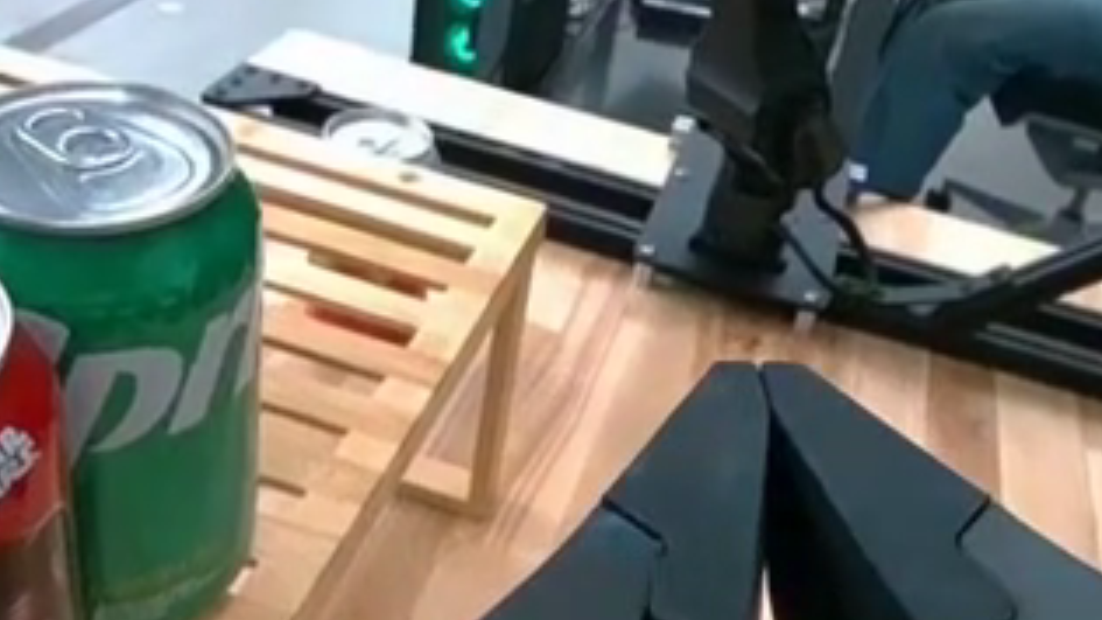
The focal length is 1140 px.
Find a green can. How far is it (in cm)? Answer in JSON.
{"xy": [89, 194], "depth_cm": 21.0}
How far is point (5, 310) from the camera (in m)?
0.181
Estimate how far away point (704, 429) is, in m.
0.088
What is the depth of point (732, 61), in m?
0.656
